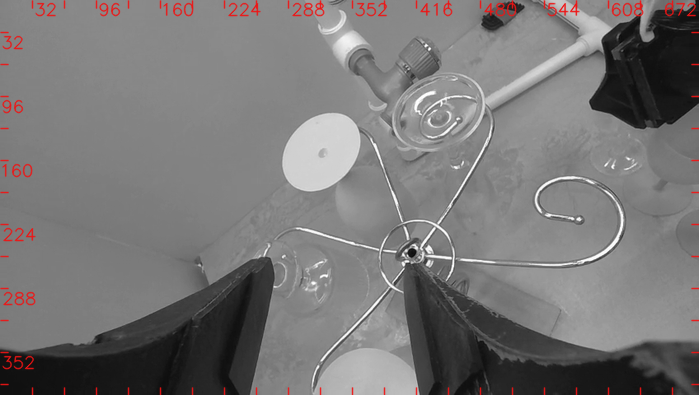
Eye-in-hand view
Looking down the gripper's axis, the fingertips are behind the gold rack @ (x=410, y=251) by 6.0cm.
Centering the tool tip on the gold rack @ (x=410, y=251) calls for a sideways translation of 4.8cm right.
